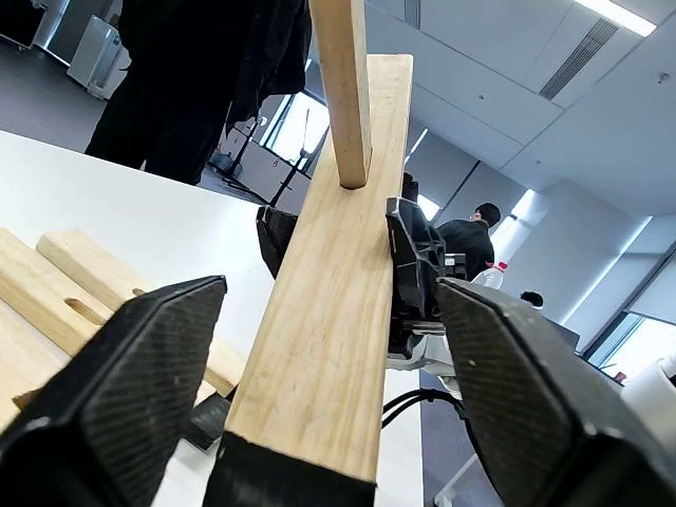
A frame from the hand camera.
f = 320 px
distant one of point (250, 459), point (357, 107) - point (357, 107)
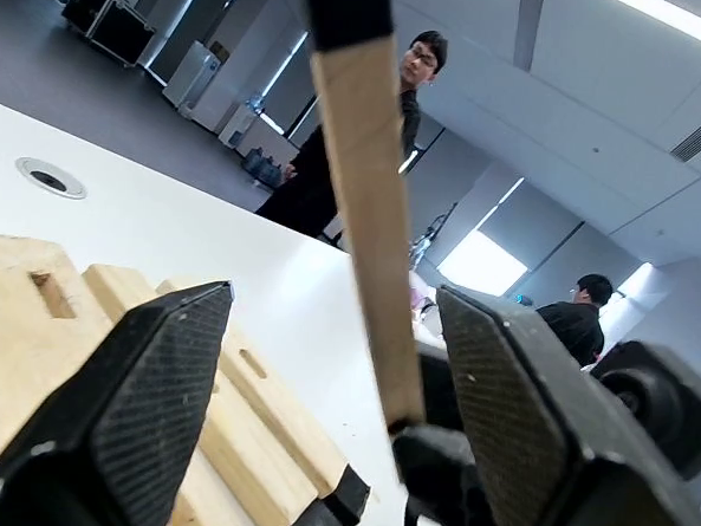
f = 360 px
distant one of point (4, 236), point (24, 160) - point (24, 160)
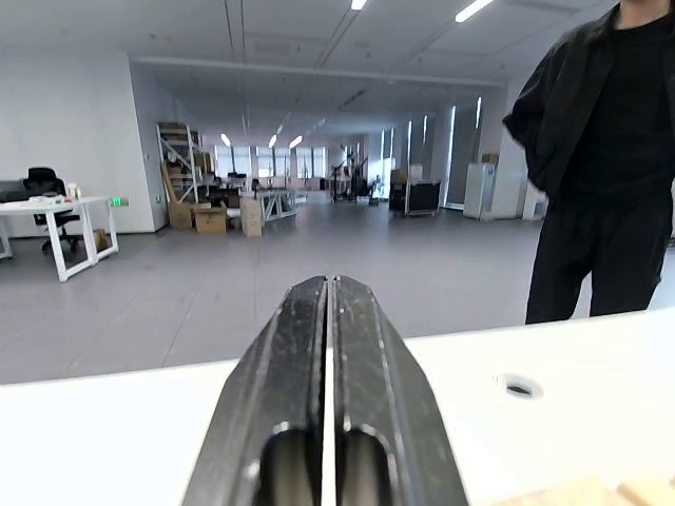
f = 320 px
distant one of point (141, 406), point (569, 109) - point (569, 109)
